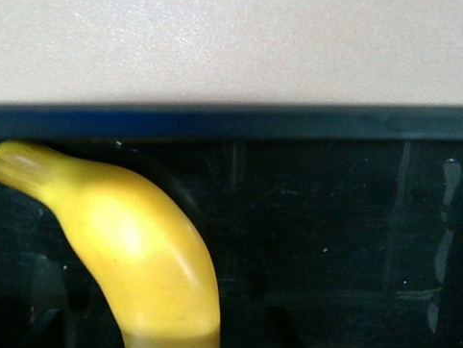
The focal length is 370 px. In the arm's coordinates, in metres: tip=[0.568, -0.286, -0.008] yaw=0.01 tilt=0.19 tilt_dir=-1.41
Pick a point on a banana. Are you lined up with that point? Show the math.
Banana: at (135, 252)
Where the gripper would land: (166, 319)
Error right in the image ≈ -0.007 m
Error up in the image ≈ 0.049 m
Image right, in the arm's axes = (cos(yaw), sin(yaw)) = (cos(0.01), sin(0.01)) = (1.000, 0.010)
Image up, in the arm's axes = (-sin(yaw), cos(yaw)) = (-0.010, 1.000)
Move = error right * image right + error up * image up = -0.007 * (1.000, 0.010) + 0.049 * (-0.010, 1.000) = (-0.007, 0.049) m
New position = tip + move = (0.568, -0.286) + (-0.007, 0.049) = (0.561, -0.237) m
Length of the move = sqrt((-0.007)^2 + 0.049^2) = 0.049 m
Lined up (within 0.02 m)? 0.049 >= 0.02, so no
